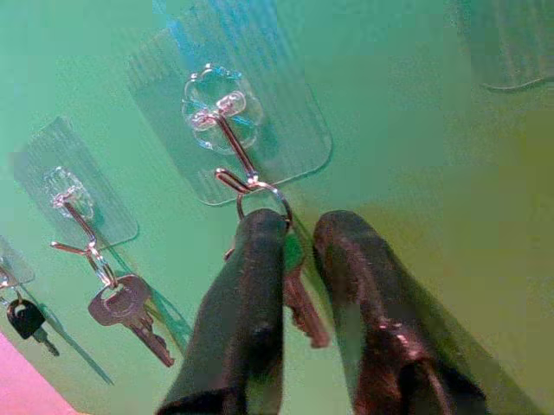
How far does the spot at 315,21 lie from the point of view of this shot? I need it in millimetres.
85
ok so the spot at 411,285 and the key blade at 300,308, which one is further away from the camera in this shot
key blade at 300,308
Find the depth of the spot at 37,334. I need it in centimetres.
23.0
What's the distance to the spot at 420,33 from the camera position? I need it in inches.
3.1
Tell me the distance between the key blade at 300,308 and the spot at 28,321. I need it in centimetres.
18.6
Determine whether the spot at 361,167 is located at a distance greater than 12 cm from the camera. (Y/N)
N.
